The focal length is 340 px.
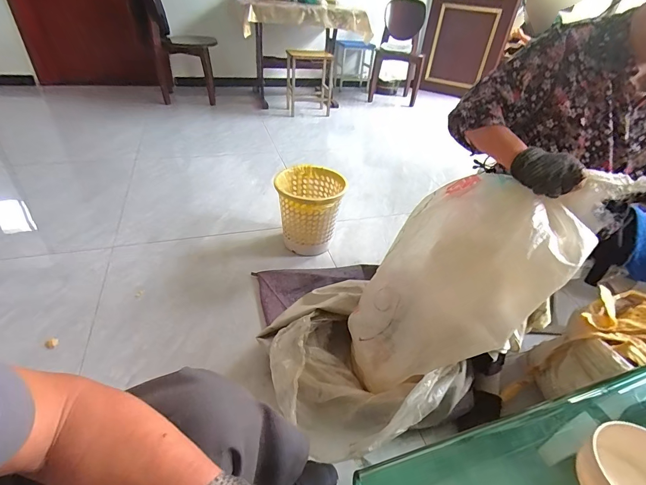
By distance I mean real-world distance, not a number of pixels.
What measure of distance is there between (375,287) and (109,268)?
946 mm

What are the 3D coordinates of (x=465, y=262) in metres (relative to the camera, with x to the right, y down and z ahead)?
(0.288, 0.041, 0.695)

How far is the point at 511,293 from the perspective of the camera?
23.94 inches

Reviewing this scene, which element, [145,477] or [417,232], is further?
[417,232]

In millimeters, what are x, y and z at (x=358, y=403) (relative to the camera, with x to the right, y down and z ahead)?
(79, 362, 774)

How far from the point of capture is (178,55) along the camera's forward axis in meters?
2.135

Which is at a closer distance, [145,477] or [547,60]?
[145,477]

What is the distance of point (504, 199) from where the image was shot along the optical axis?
69.7 cm

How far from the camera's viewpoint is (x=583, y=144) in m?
0.768

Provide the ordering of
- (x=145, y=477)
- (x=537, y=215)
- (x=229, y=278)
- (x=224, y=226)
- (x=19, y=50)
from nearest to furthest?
(x=145, y=477) → (x=537, y=215) → (x=229, y=278) → (x=224, y=226) → (x=19, y=50)

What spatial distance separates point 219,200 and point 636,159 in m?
1.442

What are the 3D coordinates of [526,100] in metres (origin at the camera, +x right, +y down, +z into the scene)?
(0.470, -0.327, 0.791)

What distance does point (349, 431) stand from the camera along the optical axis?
76.5 cm

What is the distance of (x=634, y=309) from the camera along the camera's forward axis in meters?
0.805

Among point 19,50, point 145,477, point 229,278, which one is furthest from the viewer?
point 19,50

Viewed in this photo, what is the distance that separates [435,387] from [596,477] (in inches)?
13.96

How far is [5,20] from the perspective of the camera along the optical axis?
1.950 metres

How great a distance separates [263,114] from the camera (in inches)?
99.20

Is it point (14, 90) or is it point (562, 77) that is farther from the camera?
point (14, 90)

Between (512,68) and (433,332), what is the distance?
627 millimetres

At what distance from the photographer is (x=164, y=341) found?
38.80 inches

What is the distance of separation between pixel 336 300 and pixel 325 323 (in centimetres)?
7.2

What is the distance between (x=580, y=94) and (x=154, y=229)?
141.2cm
